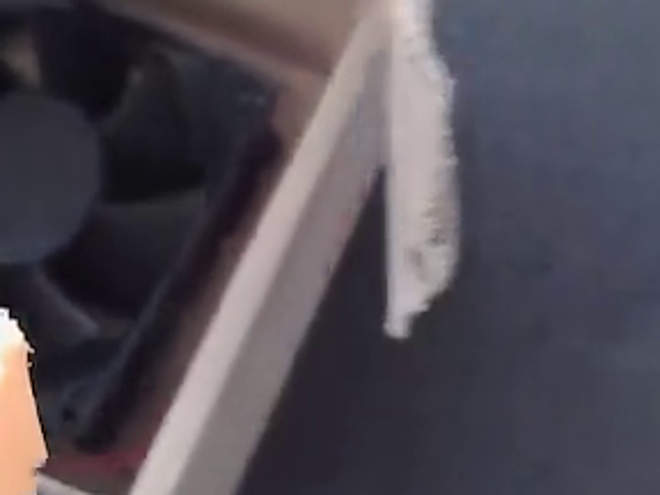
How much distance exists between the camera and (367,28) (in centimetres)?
23.5

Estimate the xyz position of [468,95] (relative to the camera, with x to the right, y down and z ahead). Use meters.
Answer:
(0.036, -0.039, 0.324)

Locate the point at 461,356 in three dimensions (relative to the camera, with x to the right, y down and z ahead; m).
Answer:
(0.031, 0.026, 0.303)

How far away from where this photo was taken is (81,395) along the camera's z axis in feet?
0.882

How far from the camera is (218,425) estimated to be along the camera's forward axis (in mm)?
233

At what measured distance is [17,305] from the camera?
286 millimetres

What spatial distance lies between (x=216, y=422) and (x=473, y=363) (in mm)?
91

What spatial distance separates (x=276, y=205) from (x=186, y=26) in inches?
4.71

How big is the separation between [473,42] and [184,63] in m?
0.081

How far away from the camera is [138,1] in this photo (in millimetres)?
331

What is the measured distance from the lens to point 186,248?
28.0 cm

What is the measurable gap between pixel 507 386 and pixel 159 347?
8.3cm

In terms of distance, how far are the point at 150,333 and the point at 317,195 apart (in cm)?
6.4

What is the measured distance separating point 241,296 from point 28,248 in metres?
0.074

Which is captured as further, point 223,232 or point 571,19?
point 571,19

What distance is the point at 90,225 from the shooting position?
0.282 meters

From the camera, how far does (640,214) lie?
0.313 meters

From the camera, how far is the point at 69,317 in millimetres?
283

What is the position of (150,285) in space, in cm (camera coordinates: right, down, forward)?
(-4.2, 0.9, 29.0)

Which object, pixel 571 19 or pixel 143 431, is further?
pixel 571 19
